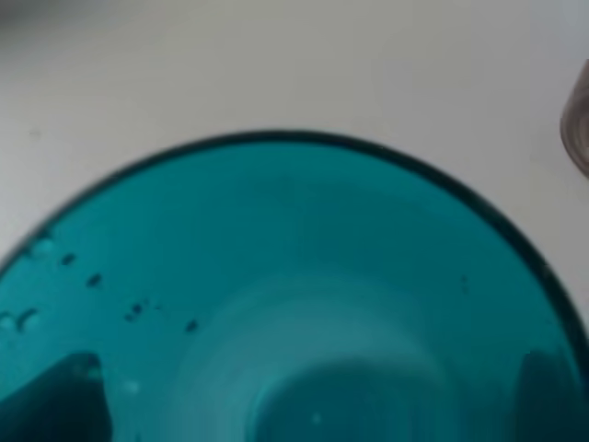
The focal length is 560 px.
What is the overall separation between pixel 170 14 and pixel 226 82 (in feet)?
0.154

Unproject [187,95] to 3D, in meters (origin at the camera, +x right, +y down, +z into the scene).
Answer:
(-0.043, -0.050, 0.221)

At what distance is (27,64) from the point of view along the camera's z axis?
0.234 meters

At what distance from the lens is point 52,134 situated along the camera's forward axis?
217mm

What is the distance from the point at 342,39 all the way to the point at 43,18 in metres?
0.131

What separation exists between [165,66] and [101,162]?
49 mm

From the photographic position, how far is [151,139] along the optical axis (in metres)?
0.213

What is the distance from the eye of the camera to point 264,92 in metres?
0.219

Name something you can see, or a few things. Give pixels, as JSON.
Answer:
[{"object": "cup", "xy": [294, 275]}]

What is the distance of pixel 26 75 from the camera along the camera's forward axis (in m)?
0.231

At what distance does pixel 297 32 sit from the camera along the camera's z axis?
9.13 inches

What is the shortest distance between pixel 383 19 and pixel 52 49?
5.44 inches

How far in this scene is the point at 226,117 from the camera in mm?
215

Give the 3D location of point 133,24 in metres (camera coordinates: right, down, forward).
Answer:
(-0.069, -0.084, 0.241)

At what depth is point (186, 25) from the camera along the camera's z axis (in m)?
0.238
